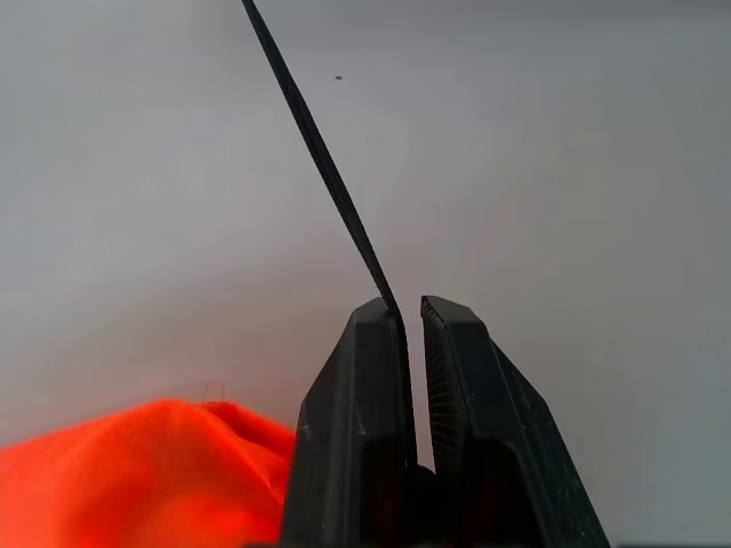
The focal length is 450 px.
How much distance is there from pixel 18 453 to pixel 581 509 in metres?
0.142

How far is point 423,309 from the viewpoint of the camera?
0.093 m

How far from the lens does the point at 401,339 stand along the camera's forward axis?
7.9 centimetres

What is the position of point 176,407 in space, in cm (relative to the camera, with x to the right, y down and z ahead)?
(-5.1, 3.6, 12.1)

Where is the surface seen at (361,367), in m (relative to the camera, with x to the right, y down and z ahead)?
(-0.001, 0.014, 0.069)

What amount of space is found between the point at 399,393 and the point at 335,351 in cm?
1.4

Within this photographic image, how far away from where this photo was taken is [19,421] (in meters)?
0.134

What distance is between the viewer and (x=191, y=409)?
11.9 cm

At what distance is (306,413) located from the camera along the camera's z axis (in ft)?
0.218

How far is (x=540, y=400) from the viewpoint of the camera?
67 mm

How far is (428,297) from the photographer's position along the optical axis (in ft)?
0.305

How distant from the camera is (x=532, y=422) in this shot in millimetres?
63

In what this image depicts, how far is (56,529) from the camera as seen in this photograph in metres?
0.108

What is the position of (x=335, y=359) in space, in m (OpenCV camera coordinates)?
(-0.005, 0.014, 0.074)
